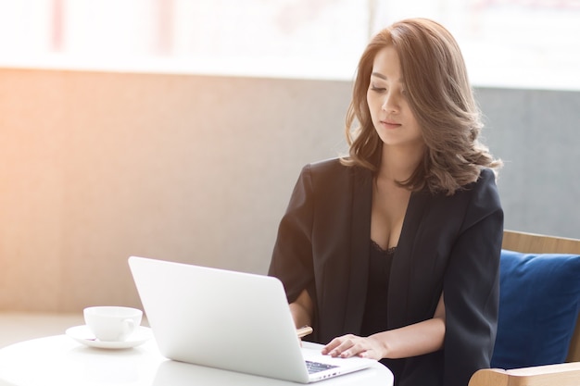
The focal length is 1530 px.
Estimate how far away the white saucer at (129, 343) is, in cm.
264.4
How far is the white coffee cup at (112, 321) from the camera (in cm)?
263.0
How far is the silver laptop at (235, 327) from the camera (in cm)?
246.0
